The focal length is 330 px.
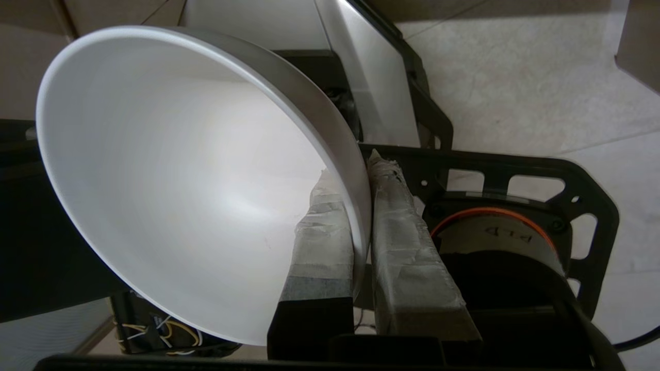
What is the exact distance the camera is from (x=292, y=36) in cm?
50.1

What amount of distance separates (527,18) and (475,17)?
87 mm

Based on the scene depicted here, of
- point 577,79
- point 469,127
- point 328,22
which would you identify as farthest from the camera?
point 469,127

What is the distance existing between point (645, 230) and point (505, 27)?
526 millimetres

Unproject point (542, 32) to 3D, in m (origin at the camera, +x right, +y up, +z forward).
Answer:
(0.370, 0.275, 0.581)

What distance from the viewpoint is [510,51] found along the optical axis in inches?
24.12

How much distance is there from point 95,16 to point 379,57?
0.90m

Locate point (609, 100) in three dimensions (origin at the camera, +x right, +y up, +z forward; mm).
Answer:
(505, 159, 599)

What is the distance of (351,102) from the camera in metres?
0.53

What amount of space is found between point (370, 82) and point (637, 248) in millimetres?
711

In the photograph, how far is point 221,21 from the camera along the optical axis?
0.52 m

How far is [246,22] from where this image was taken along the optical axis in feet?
1.68

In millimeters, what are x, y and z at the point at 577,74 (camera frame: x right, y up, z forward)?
(444, 204, 595)

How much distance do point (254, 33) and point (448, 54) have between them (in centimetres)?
37.8

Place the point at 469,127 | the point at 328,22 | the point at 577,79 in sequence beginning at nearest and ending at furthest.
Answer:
the point at 328,22 < the point at 577,79 < the point at 469,127

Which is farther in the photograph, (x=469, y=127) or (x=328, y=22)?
(x=469, y=127)

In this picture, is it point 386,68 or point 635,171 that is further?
point 635,171

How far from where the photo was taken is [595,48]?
0.57m

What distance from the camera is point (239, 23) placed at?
51.4 centimetres

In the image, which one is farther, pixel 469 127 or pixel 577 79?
pixel 469 127

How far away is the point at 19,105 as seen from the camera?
0.86 meters

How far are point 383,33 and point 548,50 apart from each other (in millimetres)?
344

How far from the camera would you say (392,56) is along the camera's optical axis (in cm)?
47.7
